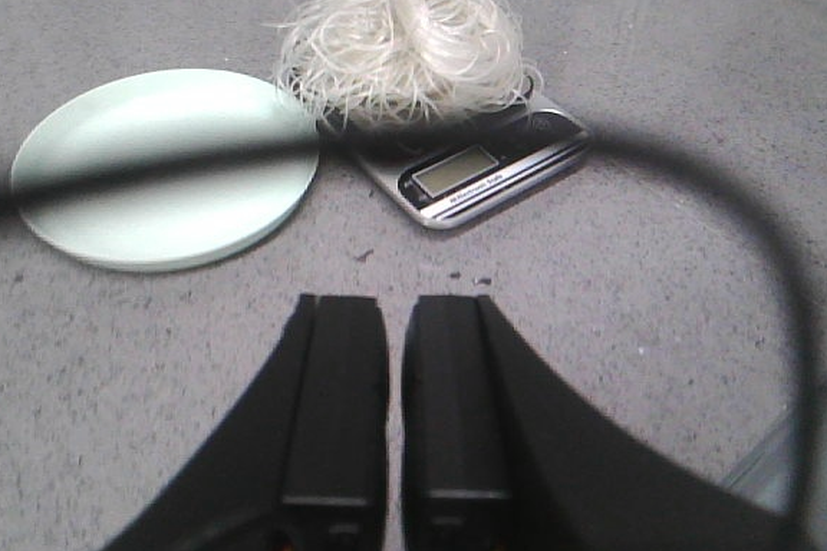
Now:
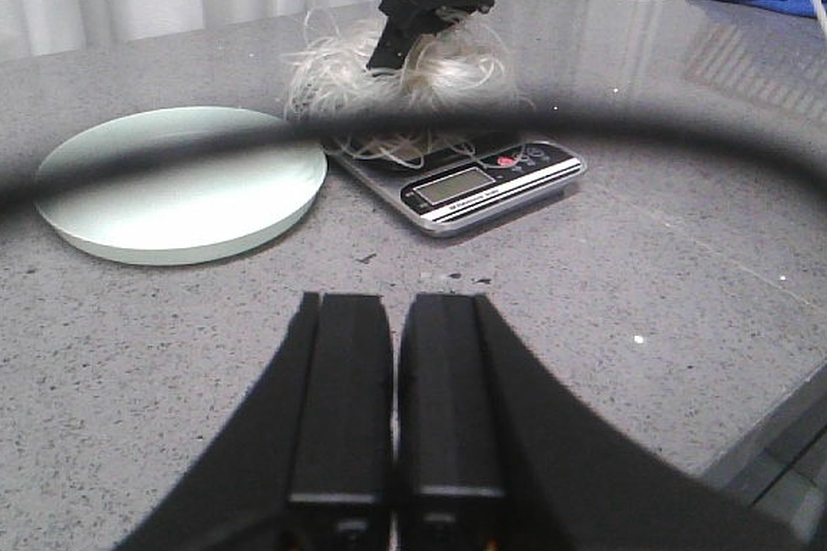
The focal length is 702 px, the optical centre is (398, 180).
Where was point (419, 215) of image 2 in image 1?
[418, 211]
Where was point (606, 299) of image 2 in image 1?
[609, 301]
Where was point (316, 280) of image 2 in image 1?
[312, 284]
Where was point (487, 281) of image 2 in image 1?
[488, 282]
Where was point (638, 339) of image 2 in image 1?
[640, 350]
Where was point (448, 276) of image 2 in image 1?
[448, 276]
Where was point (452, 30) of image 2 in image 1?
moved
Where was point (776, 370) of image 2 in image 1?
[778, 385]
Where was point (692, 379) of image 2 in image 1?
[692, 396]
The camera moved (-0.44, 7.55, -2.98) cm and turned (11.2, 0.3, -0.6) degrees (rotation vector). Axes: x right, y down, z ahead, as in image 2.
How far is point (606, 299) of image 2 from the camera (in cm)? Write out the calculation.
Same point in image 1: (609, 301)
Lens distortion: small
With the camera's turn undone = (609, 301) rotated by (-11.2, -0.3, 0.6) degrees = (615, 451)
Parallax in y = 451 - 299 = 152 px
Pixels from centre = 451 - 180 = 271 px
Depth = (focal length · move down - pixels from centre · move ahead) / parallax = (702 · 7.55 - 271 · (-2.98)) / 152 = (5300.1 - (-807.58)) / 152 = 6107.68 / 152 = 40.2 cm
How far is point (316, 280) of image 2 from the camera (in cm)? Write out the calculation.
Same point in image 1: (312, 284)
Lens distortion: small
With the camera's turn undone = (312, 284) rotated by (-11.2, -0.3, 0.6) degrees = (302, 429)
Parallax in y = 429 - 280 = 149 px
Pixels from centre = 429 - 180 = 249 px
Depth = (focal length · move down - pixels from centre · move ahead) / parallax = (702 · 7.55 - 249 · (-2.98)) / 149 = (5300.1 - (-742.02)) / 149 = 6042.12 / 149 = 40.6 cm
